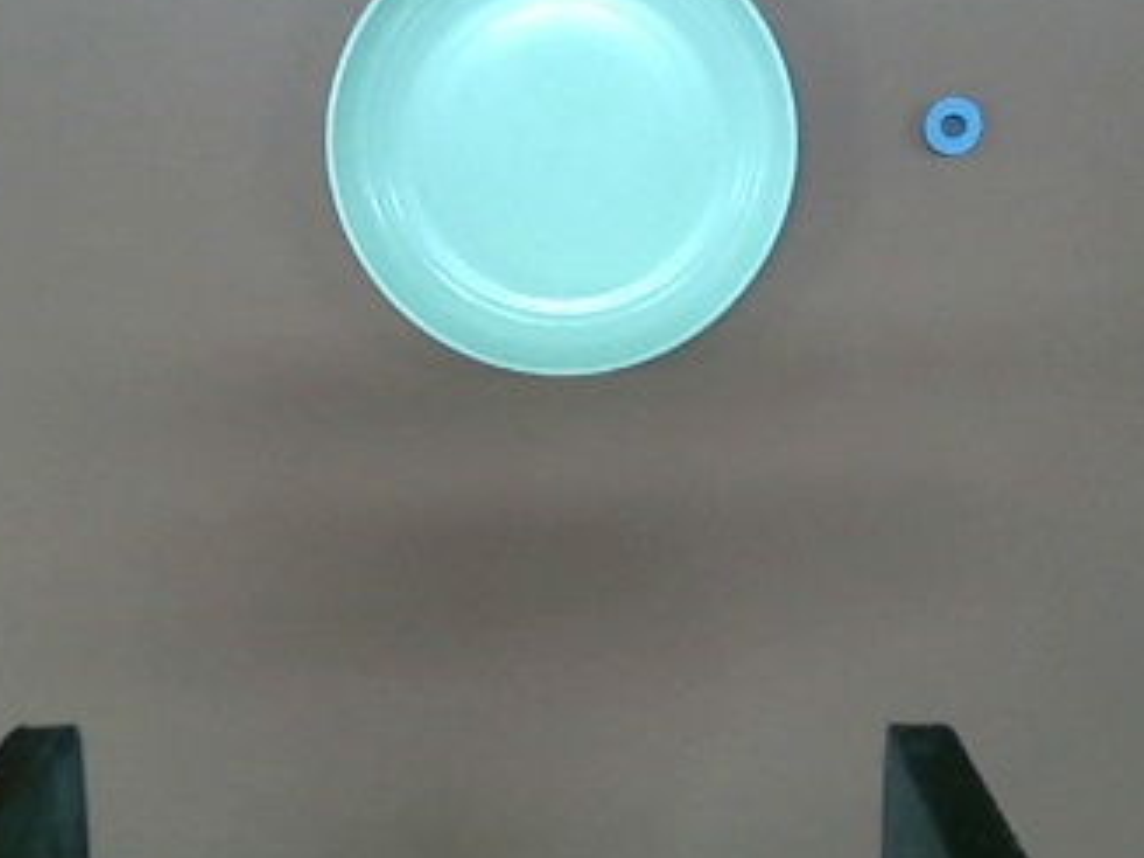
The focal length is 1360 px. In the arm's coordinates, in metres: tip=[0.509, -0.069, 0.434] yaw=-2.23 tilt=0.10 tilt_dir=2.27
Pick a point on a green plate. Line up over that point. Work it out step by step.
Green plate: pixel (558, 96)
Spot straight below the gripper: (571, 202)
Offset right in the picture ≈ -0.006 m
Offset up in the picture ≈ 0.046 m
Picture right, in the arm's axes = (cos(yaw), sin(yaw)) = (cos(-2.23), sin(-2.23)) = (-0.612, -0.790)
Picture up, in the arm's axes = (-sin(yaw), cos(yaw)) = (0.790, -0.612)
Move = offset right * picture right + offset up * picture up = -0.006 * (-0.612, -0.790) + 0.046 * (0.790, -0.612) = (0.040, -0.023) m
Target = tip + move = (0.509, -0.069) + (0.040, -0.023) = (0.549, -0.092) m
Length of the move = sqrt(0.040^2 + (-0.023)^2) = 0.046 m
Lined up to begin with (within 0.02 m)? 0.046 >= 0.02, so no
